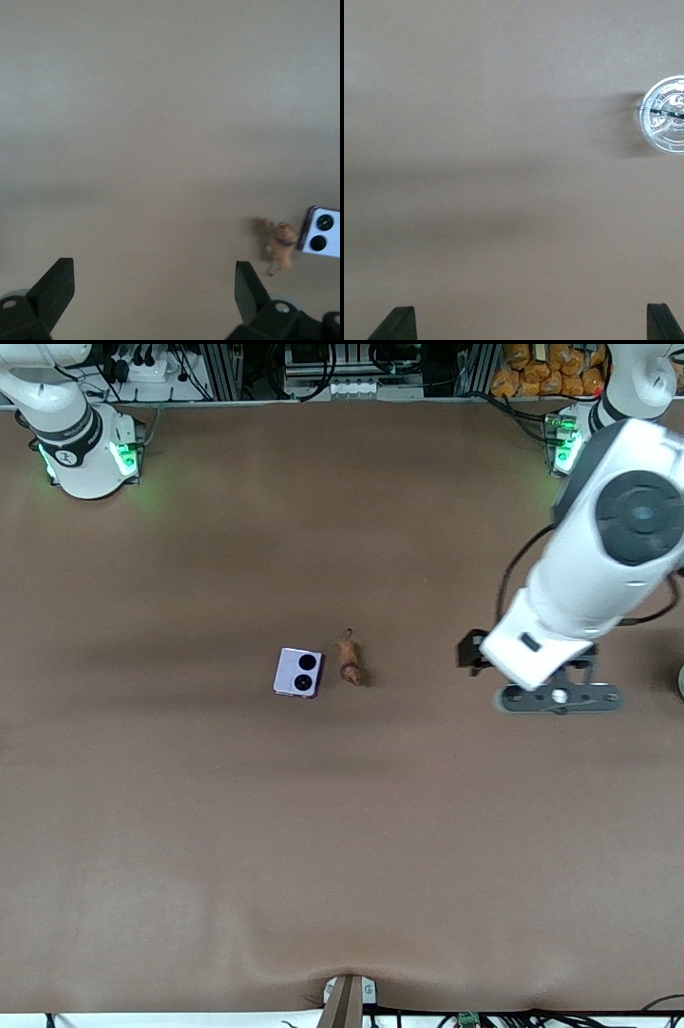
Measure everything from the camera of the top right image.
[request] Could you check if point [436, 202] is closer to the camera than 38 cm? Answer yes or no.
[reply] No
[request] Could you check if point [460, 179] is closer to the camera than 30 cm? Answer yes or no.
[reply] No
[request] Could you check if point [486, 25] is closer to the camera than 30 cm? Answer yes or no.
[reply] No
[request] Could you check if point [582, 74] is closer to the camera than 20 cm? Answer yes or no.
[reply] No
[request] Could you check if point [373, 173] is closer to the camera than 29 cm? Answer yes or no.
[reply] No
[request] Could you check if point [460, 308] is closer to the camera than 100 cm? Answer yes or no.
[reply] Yes
